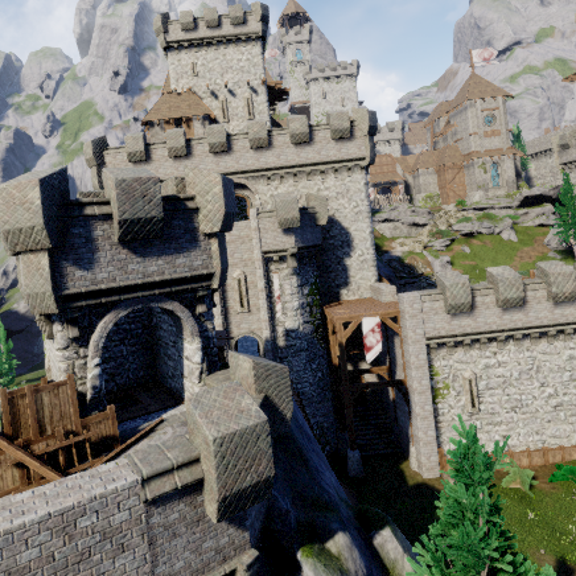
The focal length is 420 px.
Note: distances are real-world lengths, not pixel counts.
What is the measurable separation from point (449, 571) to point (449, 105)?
255ft

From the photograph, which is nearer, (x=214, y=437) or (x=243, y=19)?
(x=214, y=437)

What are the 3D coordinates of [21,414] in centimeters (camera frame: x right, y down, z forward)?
(-678, 317, 1040)

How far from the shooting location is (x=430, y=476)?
27.6 metres

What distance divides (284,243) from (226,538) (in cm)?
1939

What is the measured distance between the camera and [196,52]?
40.2 metres

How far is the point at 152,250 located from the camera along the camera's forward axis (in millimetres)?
12319

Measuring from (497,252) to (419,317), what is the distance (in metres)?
38.0

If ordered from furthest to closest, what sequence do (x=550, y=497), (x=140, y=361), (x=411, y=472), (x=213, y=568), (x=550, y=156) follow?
(x=550, y=156), (x=411, y=472), (x=550, y=497), (x=140, y=361), (x=213, y=568)

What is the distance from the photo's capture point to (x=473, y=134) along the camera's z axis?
66715 millimetres

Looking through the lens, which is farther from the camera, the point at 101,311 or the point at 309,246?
the point at 309,246

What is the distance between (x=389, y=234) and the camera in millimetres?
64438

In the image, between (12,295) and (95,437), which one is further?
(12,295)

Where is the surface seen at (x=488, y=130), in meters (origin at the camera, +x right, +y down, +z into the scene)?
(30.48, -24.77, 67.25)

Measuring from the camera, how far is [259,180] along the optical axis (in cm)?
3077

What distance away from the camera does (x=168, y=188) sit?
1548cm

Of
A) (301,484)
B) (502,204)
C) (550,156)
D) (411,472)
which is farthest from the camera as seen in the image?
(550,156)

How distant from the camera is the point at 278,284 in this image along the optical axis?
90.3 feet

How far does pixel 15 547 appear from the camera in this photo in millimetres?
7060

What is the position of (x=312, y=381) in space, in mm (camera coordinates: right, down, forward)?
(1413, 5974, 29377)

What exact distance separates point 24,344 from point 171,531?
69248mm

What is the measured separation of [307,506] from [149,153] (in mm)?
25281

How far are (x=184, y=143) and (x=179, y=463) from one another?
2516 cm
